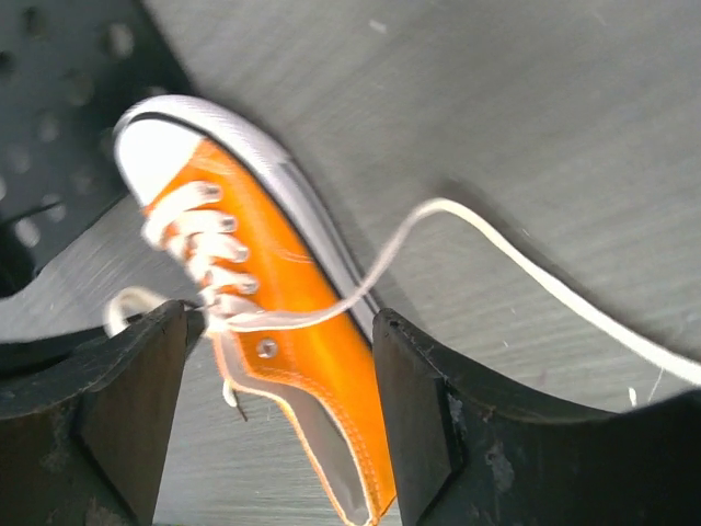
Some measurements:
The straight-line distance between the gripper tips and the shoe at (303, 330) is 3.3 inches.
